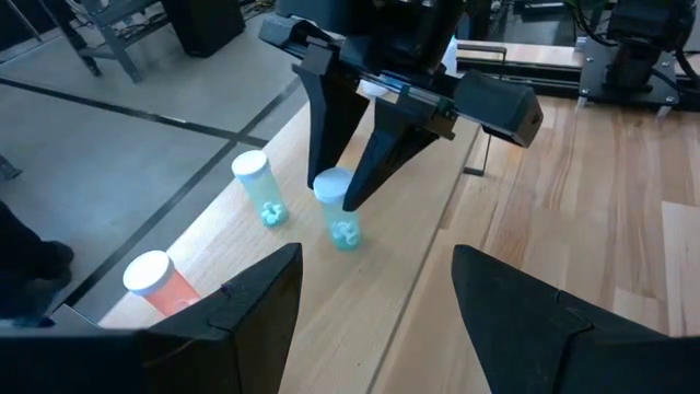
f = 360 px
From the fingertips, the distance to the pink bottle comes to 14.7 cm.
